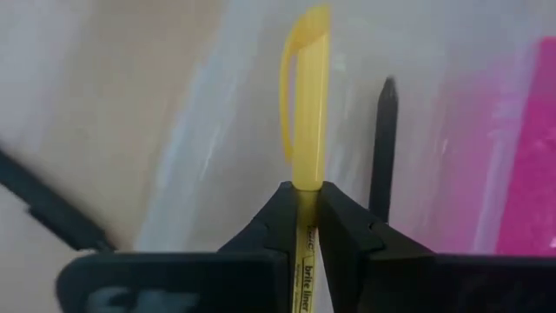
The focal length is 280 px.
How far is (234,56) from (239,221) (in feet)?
0.265

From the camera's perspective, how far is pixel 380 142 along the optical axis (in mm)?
143

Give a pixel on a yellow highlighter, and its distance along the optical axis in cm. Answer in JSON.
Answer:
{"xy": [306, 113], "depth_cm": 9.7}

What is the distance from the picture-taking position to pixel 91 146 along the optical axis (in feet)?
0.420

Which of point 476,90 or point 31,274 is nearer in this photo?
point 31,274

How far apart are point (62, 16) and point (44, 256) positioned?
0.357 feet

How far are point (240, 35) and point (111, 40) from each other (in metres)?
0.061

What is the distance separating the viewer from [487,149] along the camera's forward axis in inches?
6.12

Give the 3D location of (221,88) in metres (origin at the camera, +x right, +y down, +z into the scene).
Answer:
(-0.028, -0.033, 0.139)

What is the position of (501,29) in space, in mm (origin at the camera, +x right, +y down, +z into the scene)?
(133, -75, 165)

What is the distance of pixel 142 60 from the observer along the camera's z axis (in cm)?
13.5

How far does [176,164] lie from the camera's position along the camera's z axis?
13.3 centimetres

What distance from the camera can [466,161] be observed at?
152mm

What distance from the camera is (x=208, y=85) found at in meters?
0.138

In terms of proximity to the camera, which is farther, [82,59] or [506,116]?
[506,116]

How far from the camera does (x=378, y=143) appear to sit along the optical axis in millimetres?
143

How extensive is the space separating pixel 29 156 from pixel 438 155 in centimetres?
19.7

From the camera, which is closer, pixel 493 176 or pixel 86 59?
pixel 86 59

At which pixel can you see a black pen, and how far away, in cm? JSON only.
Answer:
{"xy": [380, 149], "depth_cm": 14.3}
